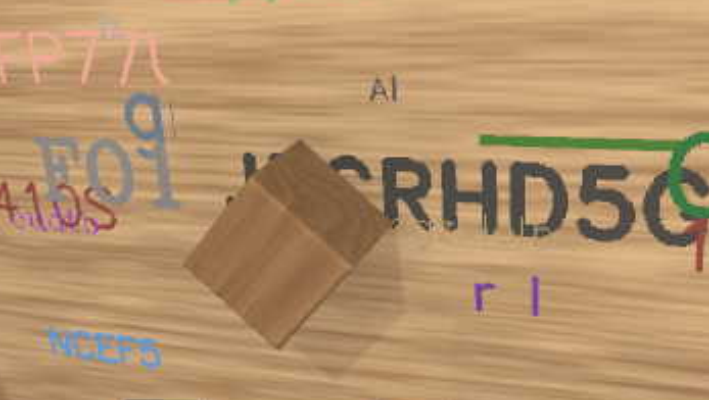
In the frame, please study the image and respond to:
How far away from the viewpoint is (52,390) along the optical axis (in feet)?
0.789

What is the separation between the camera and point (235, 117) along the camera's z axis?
0.201m

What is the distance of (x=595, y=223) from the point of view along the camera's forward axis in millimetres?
185

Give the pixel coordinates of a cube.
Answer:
(287, 241)

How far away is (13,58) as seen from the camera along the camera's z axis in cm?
21.3

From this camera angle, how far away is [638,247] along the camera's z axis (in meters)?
0.184

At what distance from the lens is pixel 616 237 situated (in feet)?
0.604

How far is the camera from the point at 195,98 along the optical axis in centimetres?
20.3
